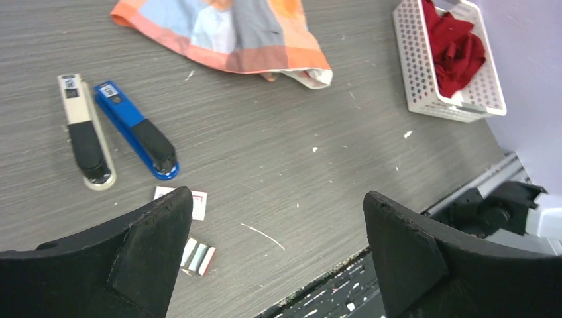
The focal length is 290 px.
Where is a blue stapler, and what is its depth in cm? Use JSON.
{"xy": [149, 142], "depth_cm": 34.6}
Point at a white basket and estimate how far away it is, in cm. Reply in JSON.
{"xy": [449, 108], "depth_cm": 59.5}
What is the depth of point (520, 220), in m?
0.453
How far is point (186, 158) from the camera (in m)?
0.420
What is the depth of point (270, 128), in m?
0.485
